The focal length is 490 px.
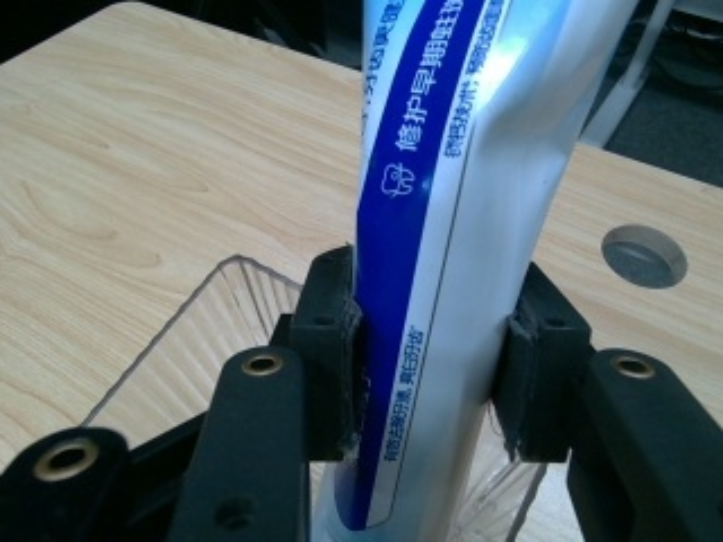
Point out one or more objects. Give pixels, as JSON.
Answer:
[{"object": "clear plastic box", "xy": [177, 339]}]

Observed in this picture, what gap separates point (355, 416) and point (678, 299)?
26.5 centimetres

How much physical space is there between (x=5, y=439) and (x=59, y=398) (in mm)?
28

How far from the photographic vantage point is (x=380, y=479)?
0.275 ft

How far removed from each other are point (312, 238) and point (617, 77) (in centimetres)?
149.1

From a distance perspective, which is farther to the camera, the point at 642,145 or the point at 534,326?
the point at 642,145

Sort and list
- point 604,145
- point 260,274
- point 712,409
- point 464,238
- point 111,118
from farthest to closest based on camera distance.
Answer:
point 604,145 > point 111,118 > point 712,409 > point 260,274 > point 464,238

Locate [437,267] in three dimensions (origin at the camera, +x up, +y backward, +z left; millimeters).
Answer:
(1, -77, -12)

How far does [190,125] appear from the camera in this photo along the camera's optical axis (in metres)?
0.39

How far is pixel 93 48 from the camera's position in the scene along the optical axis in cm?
46.0

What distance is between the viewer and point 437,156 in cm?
7.4

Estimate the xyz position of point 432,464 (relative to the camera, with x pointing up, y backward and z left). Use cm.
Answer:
(-3.3, -8.3, -1.2)

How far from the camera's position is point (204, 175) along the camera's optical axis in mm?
351

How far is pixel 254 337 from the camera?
182mm

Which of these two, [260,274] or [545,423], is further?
[260,274]

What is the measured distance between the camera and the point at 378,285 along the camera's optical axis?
8.1 cm

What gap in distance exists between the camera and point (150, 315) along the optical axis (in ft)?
0.93

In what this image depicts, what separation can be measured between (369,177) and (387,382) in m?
0.03
